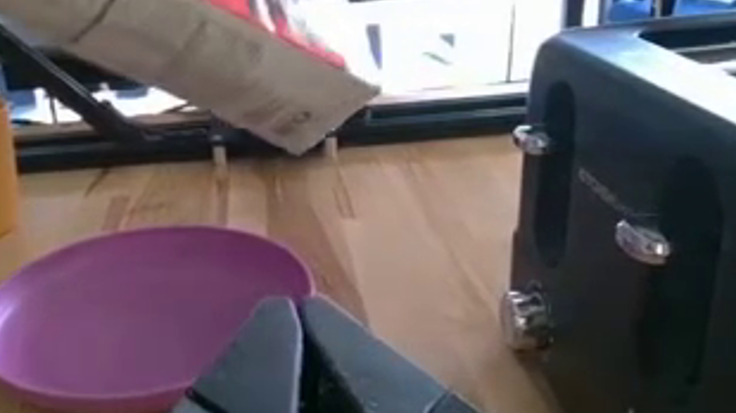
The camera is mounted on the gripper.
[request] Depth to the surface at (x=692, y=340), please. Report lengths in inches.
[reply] 11 in
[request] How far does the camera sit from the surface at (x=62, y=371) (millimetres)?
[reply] 399 mm
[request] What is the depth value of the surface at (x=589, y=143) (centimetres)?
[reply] 32 cm
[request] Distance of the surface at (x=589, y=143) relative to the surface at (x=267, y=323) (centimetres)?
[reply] 26 cm
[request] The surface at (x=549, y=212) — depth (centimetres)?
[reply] 36 cm
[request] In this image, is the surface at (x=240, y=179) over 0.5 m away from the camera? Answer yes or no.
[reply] Yes
